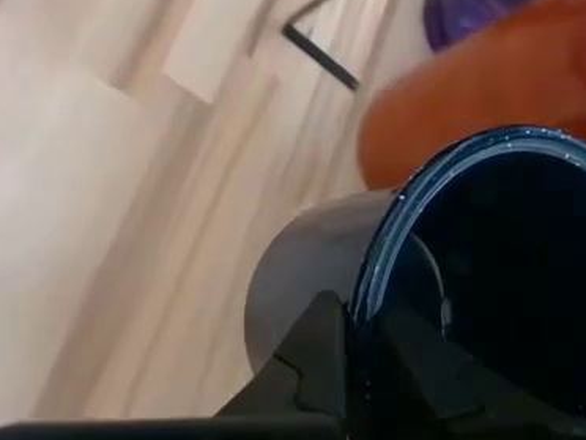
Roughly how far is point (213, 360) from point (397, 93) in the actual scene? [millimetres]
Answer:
220 mm
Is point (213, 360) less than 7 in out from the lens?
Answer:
No
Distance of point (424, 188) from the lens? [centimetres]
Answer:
10.0 cm
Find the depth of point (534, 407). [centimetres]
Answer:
6.0 cm
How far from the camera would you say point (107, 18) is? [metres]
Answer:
0.327 m
